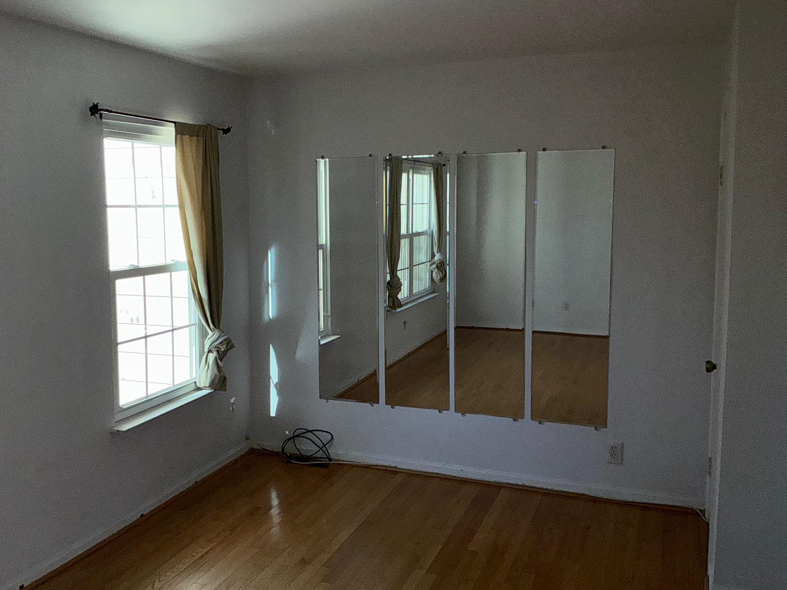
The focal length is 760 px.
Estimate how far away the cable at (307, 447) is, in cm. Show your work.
Endpoints: (281, 446), (330, 445)
Real size ≈ 31.6 cm
Size in the image = √((330 - 281)² + (446 - 445)²) = 49 px
Distance from the camera = focal length · real size / size in the image = 760 · 31.6 / 49 = 490.1 cm
